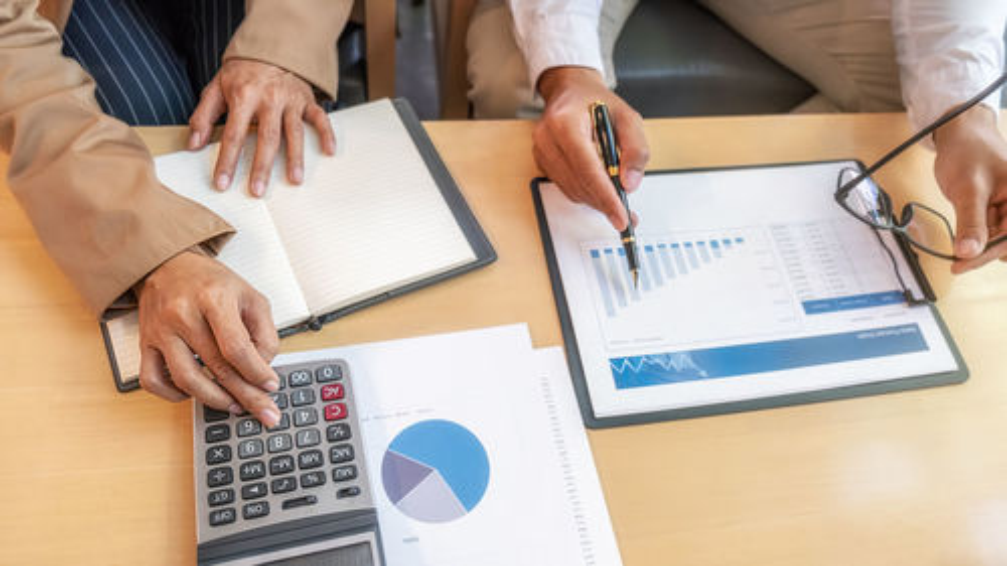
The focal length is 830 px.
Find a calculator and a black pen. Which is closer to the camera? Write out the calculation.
Calculator: pixel (286, 478), depth: about 51.9 cm
Black pen: pixel (613, 174), depth: about 64.4 cm
Comparison: 51.9 < 64.4
Closer to the camera: calculator
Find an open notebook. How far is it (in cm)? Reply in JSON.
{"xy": [333, 224], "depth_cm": 61.8}
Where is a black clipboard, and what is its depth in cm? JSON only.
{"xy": [730, 405], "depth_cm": 59.4}
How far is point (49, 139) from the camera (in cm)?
59.1
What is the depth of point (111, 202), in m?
0.577
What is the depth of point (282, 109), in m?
0.668
